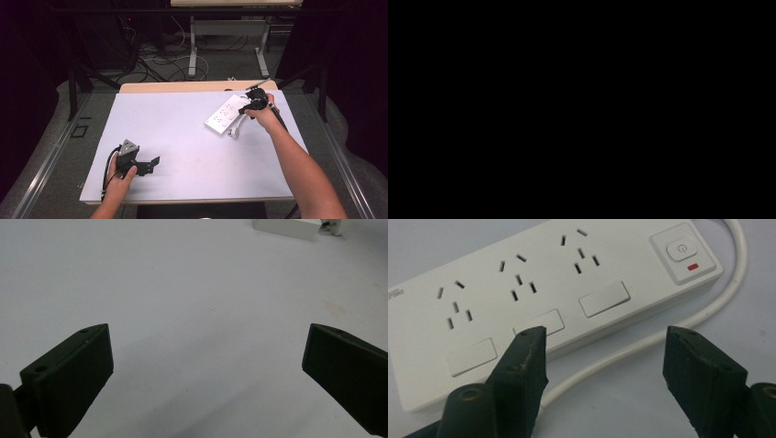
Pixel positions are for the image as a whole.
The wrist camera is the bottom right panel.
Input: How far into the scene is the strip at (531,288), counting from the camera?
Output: I'd say 169 mm.
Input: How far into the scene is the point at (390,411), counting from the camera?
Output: I'd say 178 mm.
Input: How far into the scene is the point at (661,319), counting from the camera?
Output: I'd say 182 mm.
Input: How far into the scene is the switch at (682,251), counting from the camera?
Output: I'd say 165 mm.
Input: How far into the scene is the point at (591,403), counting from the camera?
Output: I'd say 171 mm.
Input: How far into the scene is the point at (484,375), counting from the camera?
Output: I'd say 156 mm.
